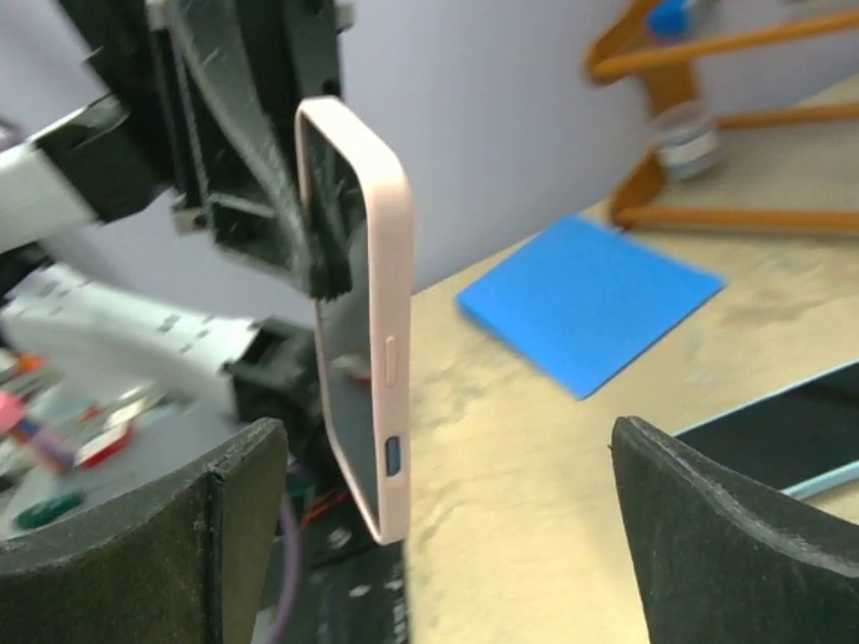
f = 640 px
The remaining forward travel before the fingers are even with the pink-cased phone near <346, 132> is 7.3 centimeters.
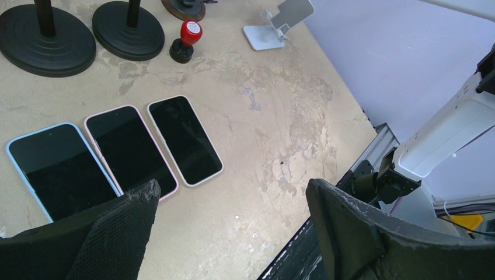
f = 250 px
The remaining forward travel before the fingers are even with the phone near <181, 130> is 20.7 centimeters.
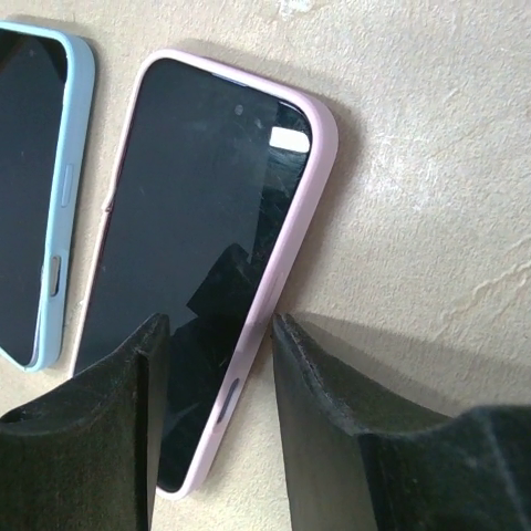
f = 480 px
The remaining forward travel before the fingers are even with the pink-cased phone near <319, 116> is 2.8 centimeters.
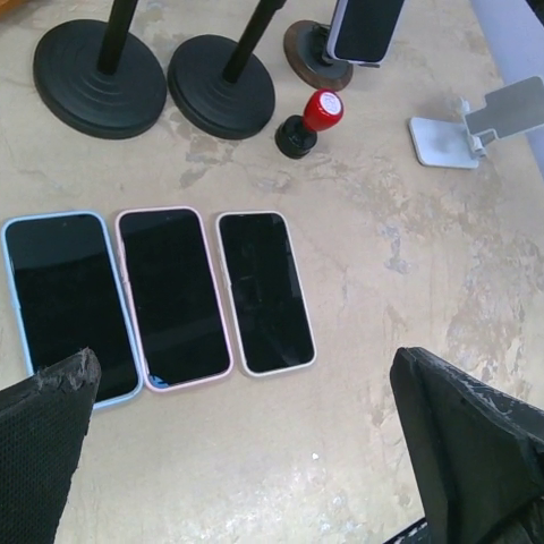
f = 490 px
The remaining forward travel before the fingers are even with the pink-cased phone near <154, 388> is 10.7 centimeters.
